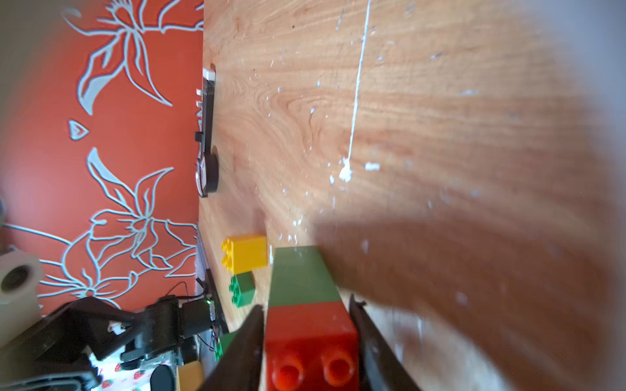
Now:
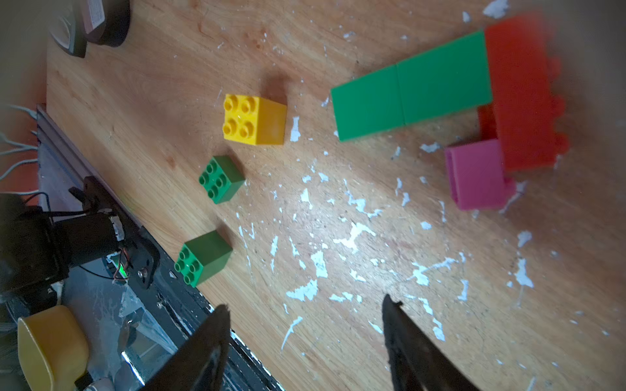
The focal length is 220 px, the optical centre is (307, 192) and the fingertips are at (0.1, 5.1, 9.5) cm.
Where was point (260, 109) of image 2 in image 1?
[234, 249]
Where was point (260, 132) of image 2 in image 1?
[238, 264]
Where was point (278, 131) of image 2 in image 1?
[263, 255]
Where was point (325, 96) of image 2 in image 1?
[279, 233]
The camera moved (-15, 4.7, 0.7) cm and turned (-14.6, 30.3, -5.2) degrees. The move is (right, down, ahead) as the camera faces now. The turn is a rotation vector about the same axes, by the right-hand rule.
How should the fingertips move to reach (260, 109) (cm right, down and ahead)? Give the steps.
In image 1: (234, 249)
Lens distortion: small
Without the rotation = (234, 249) rotated by (14.6, -30.3, 5.2) degrees = (59, 186)
Shift in x = 59 - 260 = -201 px
Pixels from centre = 59 - 307 = -248 px
Depth = (focal length * move right - pixels from centre * move ahead) / shift = (220 * (-15) - (-248) * 0.7) / (-201) = (-3300 - (-173.6)) / (-201) = -3126.4 / (-201) = 15.6 cm
Right of the camera: about -3.3 cm
Down from the camera: about -5.5 cm
From the fingertips = (right, down, depth) - fingertips = (-3.3, -5.5, 15.6) - (0.1, 5.1, 9.5) = (-3.4, -10.6, 6.1) cm
Would the fingertips close on that exact spot? no
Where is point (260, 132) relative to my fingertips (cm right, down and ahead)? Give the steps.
In image 1: (238, 264)
Lens distortion: small
Without the rotation = (238, 264) rotated by (14.6, -30.3, 5.2) degrees = (69, 206)
Shift in x = 69 - 260 = -191 px
Pixels from centre = 69 - 307 = -238 px
Depth = (focal length * move right - pixels from centre * move ahead) / shift = (220 * (-15) - (-238) * 0.7) / (-191) = (-3300 - (-166.6)) / (-191) = -3133.4 / (-191) = 16.4 cm
Right of the camera: about -3.5 cm
Down from the camera: about -4.1 cm
From the fingertips = (right, down, depth) - fingertips = (-3.5, -4.1, 16.4) - (0.1, 5.1, 9.5) = (-3.6, -9.2, 6.9) cm
Would the fingertips close on that exact spot? no
